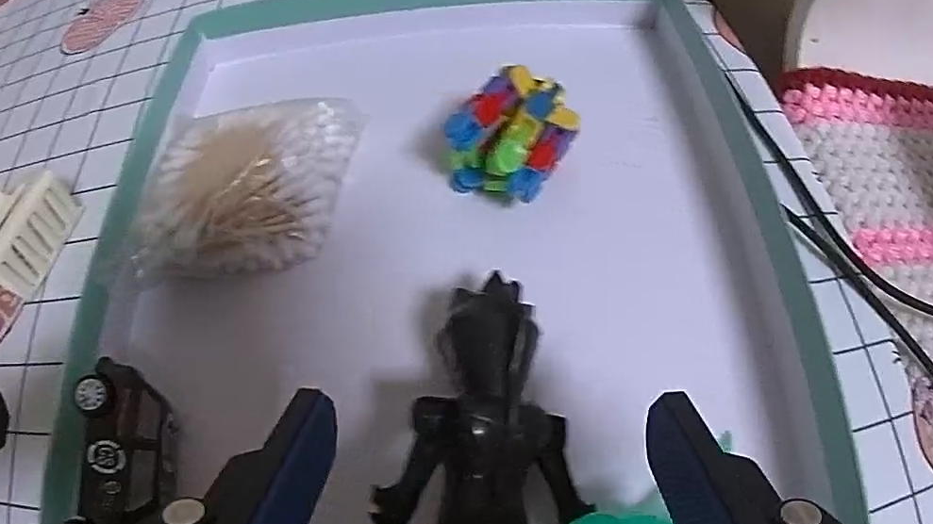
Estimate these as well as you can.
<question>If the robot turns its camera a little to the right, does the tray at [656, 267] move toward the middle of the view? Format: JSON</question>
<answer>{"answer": "yes"}</answer>
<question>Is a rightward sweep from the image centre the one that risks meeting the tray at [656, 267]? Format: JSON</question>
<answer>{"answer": "yes"}</answer>
